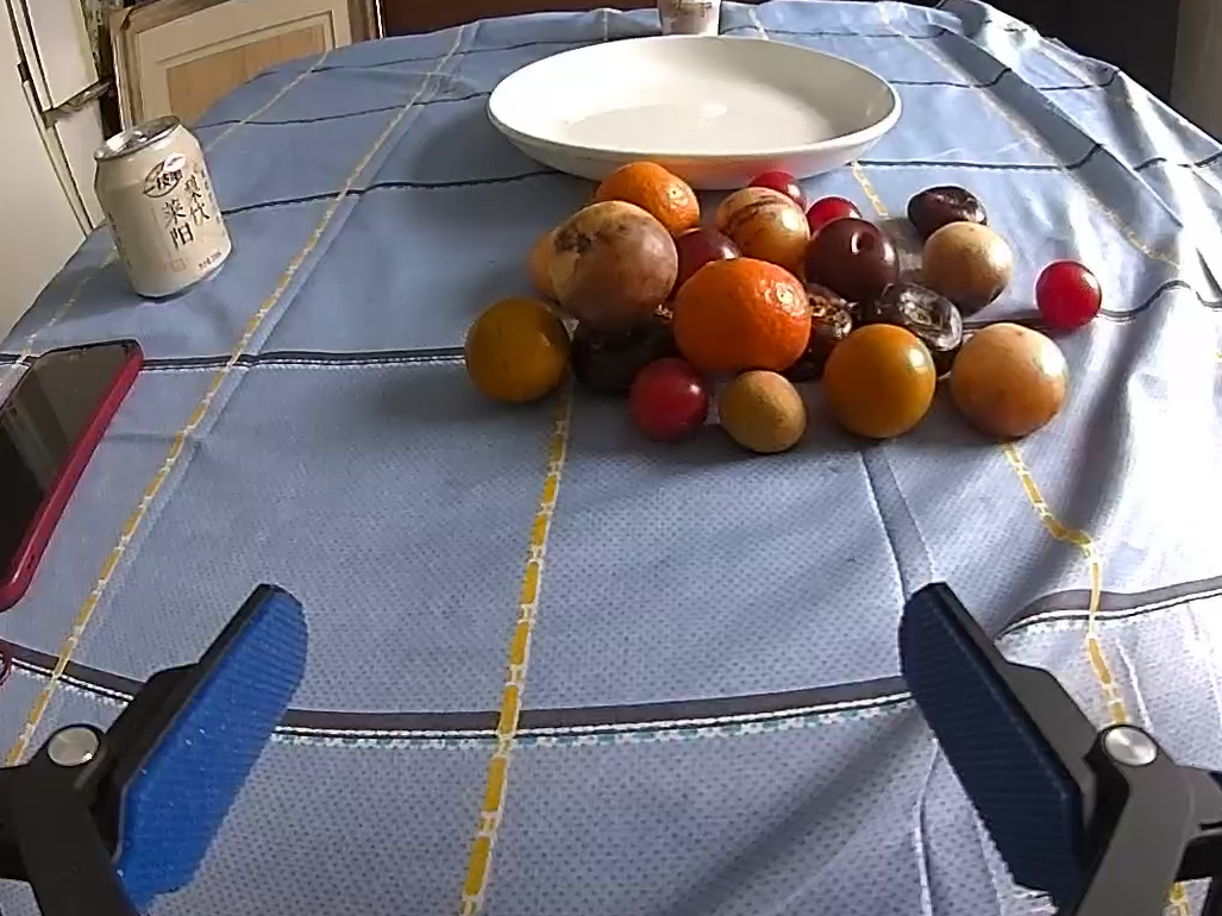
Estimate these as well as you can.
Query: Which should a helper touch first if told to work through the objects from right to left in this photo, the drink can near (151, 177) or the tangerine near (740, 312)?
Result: The tangerine
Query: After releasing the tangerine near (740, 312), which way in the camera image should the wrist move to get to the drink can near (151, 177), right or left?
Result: Left
